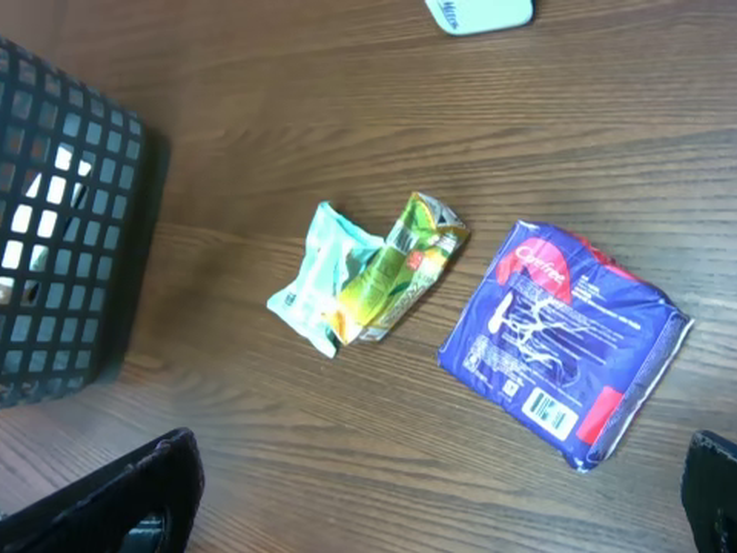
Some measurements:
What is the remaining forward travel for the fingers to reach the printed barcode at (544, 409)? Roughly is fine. roughly 18 centimeters
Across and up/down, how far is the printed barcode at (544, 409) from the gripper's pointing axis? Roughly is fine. right: 7 centimeters / down: 14 centimeters
